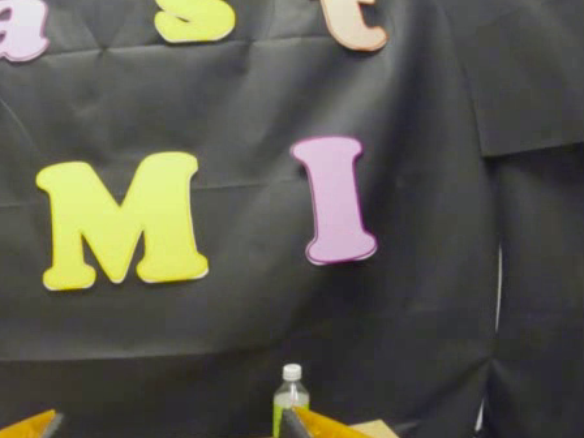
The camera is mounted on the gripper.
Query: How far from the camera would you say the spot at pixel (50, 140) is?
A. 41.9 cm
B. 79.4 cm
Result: B
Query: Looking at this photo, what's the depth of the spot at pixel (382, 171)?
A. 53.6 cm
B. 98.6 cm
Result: B
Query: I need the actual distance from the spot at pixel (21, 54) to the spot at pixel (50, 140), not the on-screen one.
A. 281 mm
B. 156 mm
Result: A
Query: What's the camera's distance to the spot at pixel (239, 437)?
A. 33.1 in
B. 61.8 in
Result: A
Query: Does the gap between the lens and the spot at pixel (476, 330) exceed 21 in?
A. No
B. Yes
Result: B
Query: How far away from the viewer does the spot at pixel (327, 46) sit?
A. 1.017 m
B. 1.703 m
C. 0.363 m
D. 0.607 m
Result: A
